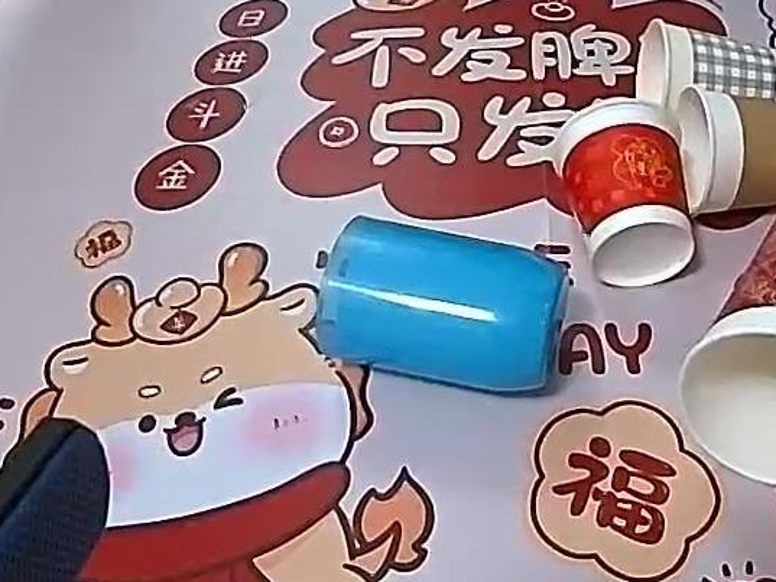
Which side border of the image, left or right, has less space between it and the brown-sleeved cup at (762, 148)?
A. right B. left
A
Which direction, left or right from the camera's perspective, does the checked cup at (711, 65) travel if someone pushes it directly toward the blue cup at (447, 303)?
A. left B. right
A
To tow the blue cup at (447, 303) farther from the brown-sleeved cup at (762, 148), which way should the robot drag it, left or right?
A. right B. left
B
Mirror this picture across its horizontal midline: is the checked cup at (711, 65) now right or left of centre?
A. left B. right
B
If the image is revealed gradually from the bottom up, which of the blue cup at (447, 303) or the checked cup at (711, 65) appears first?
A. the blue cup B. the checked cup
A
